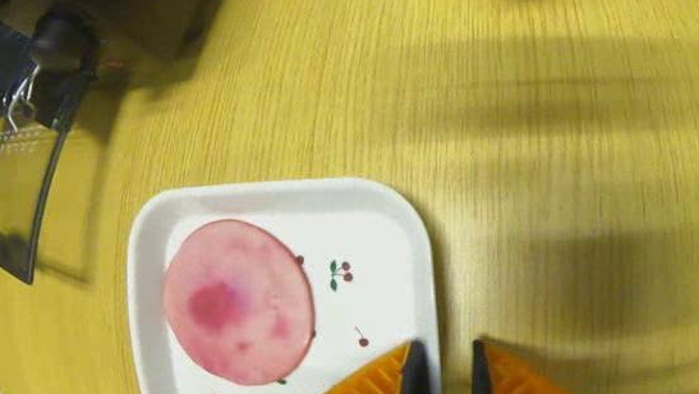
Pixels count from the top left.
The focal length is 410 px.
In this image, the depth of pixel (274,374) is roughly 0.155 m.
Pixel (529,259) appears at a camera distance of 0.130 m.
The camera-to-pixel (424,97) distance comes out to 0.162 m.
